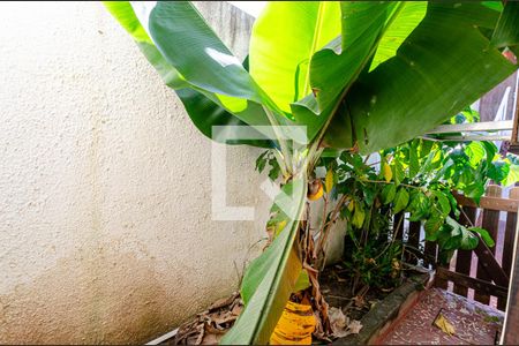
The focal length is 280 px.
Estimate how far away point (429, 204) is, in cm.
174.1
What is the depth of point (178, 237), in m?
1.346
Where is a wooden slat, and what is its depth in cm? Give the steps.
Position in the image: (480, 249)
Edges: (480, 301), (495, 185)
Apparent span = sqrt((495 - 480)**2 + (301 - 185)**2) = 117 px
Actual span ~ 90.0 cm
Depth = focal length * actual span / apparent span = 280 * 90.0 / 117 = 215.4 cm
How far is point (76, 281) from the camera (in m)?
1.090
